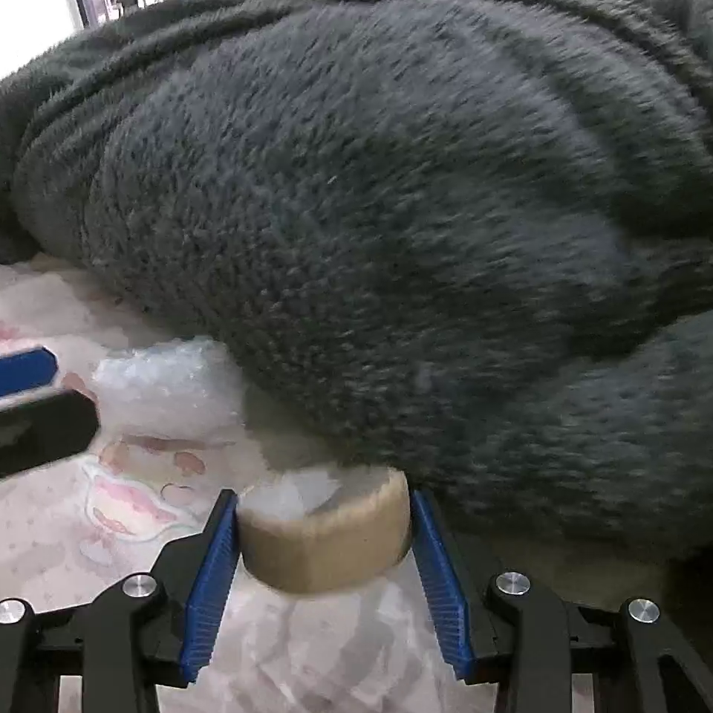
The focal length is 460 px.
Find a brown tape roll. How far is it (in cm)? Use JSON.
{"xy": [320, 529], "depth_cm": 9.8}
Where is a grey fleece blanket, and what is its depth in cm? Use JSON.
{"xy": [580, 261], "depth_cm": 10.7}
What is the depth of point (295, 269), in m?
0.126
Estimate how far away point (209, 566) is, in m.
0.087
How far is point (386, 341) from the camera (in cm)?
11.9
